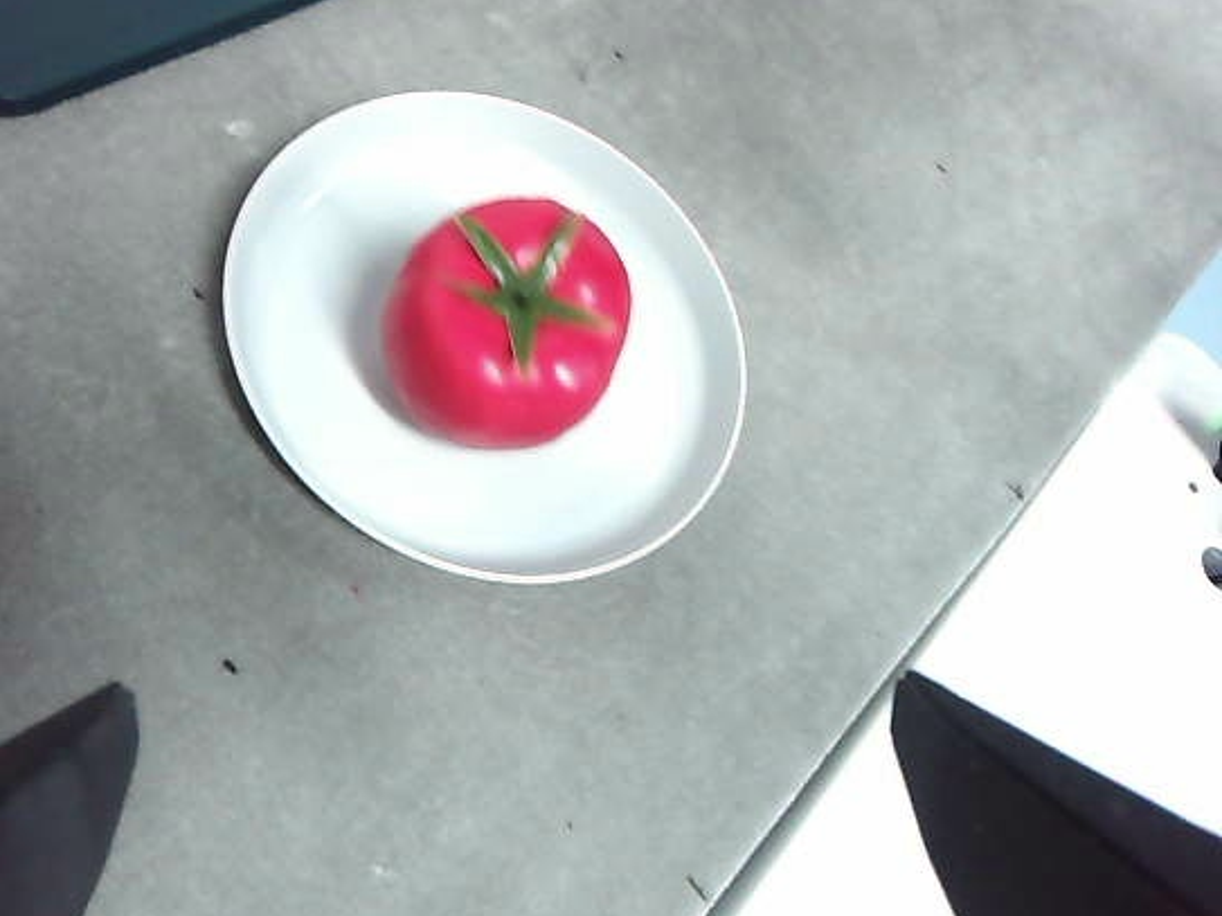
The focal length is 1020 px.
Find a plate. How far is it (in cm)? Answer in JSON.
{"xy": [322, 259], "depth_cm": 35.4}
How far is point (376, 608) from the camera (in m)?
0.32
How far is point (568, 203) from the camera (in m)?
0.40
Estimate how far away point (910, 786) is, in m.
0.12
